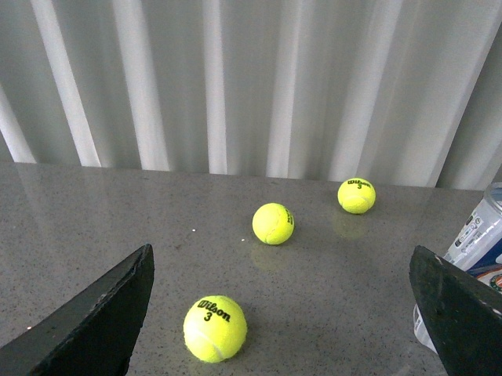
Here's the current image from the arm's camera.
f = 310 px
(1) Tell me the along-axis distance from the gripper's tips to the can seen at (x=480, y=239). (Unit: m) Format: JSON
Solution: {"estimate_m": 0.146}
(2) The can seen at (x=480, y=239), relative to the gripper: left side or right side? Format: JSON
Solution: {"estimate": "right"}
